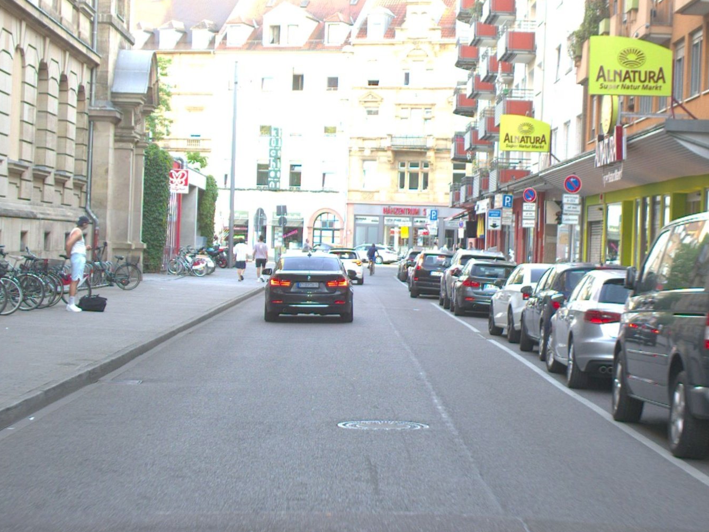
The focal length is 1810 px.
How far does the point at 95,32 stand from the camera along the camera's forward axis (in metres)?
51.8

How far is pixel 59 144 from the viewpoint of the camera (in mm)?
47021

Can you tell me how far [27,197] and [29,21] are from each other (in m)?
4.11

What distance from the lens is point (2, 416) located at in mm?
14977

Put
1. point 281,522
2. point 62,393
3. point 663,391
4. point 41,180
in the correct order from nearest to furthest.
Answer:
point 281,522 < point 663,391 < point 62,393 < point 41,180

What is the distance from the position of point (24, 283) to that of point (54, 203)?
14.3 meters

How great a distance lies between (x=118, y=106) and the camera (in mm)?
54533

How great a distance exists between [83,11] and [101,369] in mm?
29862

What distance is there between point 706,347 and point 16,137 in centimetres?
2877

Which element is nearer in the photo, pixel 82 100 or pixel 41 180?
pixel 41 180

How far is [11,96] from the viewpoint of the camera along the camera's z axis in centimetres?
4028

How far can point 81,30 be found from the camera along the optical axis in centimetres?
4759

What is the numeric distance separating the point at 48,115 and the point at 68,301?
10.3m

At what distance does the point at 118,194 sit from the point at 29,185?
38.8ft

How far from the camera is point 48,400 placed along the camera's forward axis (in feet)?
55.2

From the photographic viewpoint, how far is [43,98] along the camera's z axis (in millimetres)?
43787

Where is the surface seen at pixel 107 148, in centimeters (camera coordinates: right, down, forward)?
(-744, -351, 5462)

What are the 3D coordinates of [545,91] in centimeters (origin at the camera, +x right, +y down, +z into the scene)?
(818, -739, 7752)

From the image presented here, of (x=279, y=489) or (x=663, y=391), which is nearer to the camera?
(x=279, y=489)

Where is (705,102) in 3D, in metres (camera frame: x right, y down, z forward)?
(7.81, -3.62, 40.39)

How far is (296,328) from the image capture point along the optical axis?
33.1 metres

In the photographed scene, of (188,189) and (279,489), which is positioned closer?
(279,489)

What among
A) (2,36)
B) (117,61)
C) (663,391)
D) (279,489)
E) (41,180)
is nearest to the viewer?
(279,489)
